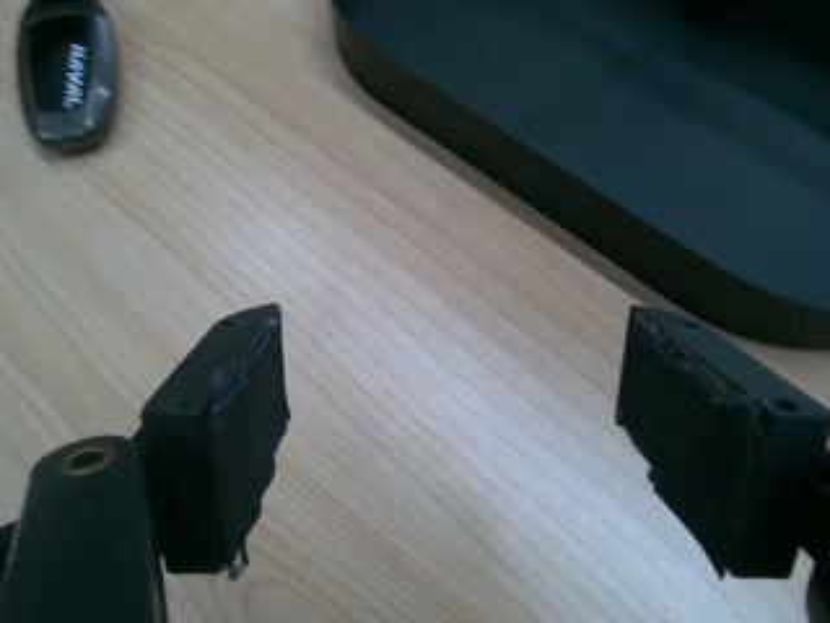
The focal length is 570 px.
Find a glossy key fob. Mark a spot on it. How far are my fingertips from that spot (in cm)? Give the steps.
Where the fingertips would meet: pixel (448, 343), depth ≈ 11.2 cm
Glossy key fob: pixel (66, 32), depth ≈ 25.0 cm
Ahead = object depth − fingertip depth = 25.0 − 11.2 = 13.8 cm
Right of the fingertips ≈ -16.0 cm
Down from the fingertips ≈ -13.1 cm
Straight-line distance = √(ahead² + right² + down²) = √(13.8² + (-16.0)² + (-13.1)²) = 24.9 cm
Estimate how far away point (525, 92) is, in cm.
25.2
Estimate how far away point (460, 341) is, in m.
0.20
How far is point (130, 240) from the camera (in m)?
0.22
